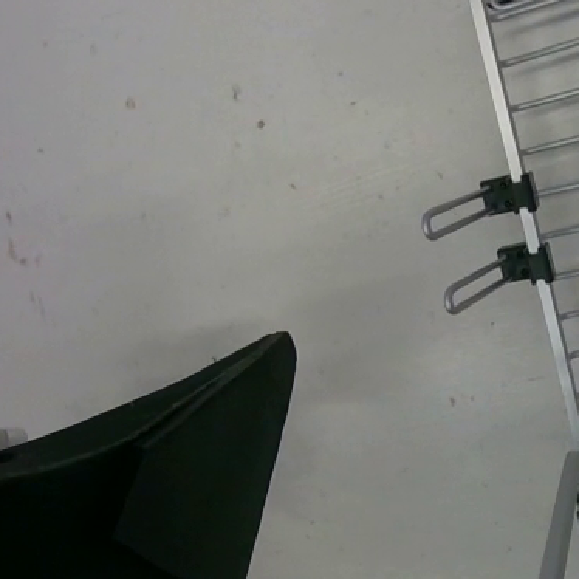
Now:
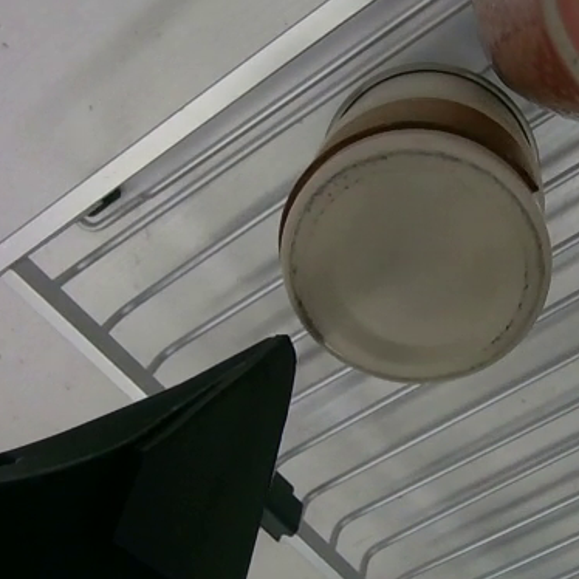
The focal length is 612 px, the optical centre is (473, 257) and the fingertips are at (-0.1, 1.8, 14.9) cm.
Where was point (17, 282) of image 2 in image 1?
[478, 9]
